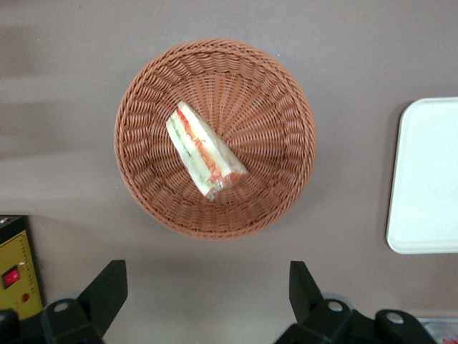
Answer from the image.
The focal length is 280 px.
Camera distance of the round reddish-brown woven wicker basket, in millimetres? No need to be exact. 388 millimetres
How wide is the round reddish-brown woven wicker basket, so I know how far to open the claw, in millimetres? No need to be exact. 288 millimetres
